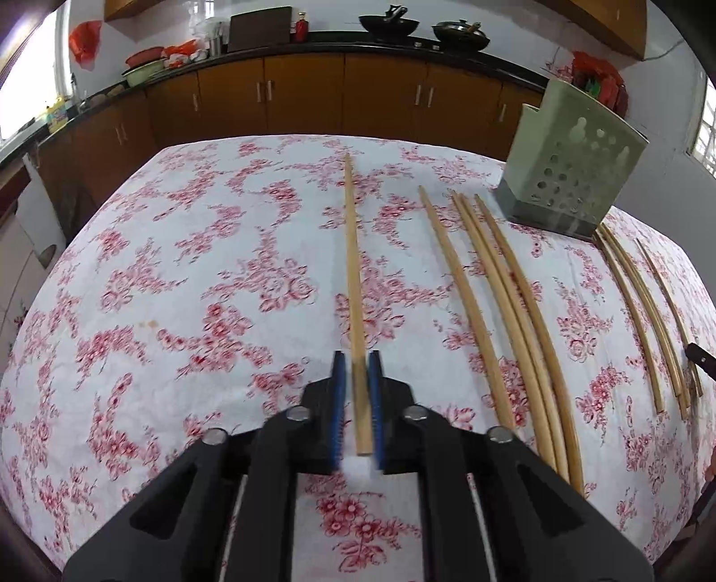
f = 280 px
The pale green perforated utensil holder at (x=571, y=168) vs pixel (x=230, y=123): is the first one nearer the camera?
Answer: Yes
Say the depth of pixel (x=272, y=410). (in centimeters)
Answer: 11.3 centimeters
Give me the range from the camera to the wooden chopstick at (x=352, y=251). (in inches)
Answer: 7.0 inches
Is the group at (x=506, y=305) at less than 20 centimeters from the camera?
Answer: Yes
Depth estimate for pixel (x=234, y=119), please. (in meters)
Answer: 1.122 meters
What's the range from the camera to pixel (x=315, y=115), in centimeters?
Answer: 113.4 centimeters
